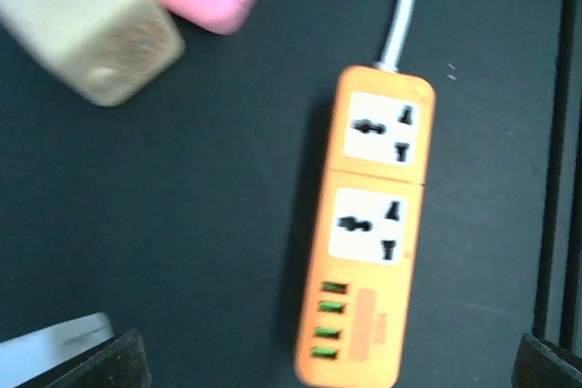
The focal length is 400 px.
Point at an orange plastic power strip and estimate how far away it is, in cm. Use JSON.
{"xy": [349, 346], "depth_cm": 19.1}
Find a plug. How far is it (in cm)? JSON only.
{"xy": [96, 29], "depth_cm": 17.1}
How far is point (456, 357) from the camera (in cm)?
22.5
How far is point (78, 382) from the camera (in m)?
0.072
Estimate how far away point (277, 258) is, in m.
0.222
